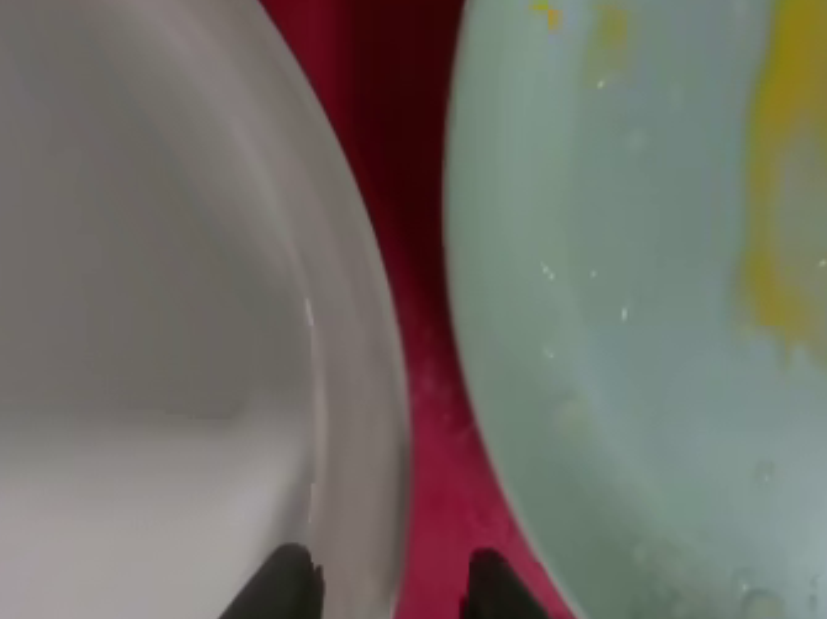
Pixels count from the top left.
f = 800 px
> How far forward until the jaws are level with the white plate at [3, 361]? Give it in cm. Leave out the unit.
3.3
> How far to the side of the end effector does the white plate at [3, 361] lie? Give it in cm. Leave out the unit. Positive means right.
-5.7
